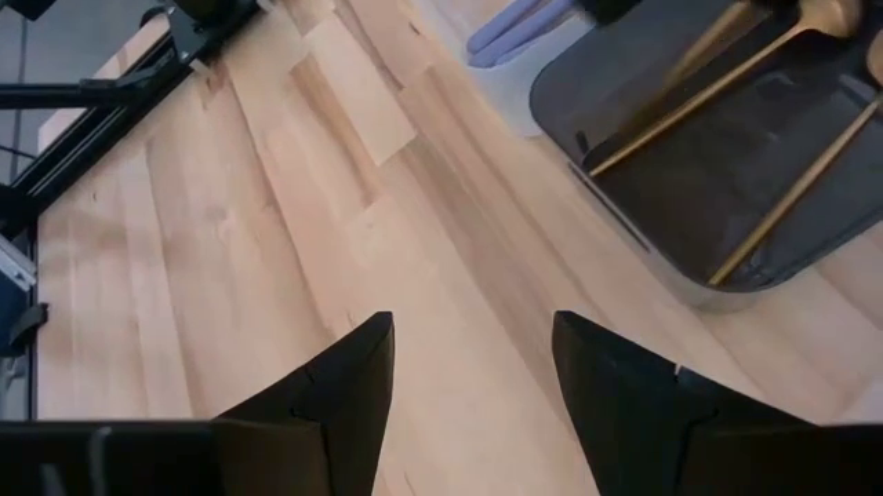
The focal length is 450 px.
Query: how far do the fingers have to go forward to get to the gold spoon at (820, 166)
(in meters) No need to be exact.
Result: The gold spoon at (820, 166) lies ahead of the gripper tips, along the gripper axis, by 0.13 m.
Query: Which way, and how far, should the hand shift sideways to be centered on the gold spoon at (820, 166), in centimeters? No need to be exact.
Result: Seen from the wrist camera, the gold spoon at (820, 166) is offset from the fingertips by 19 cm right.
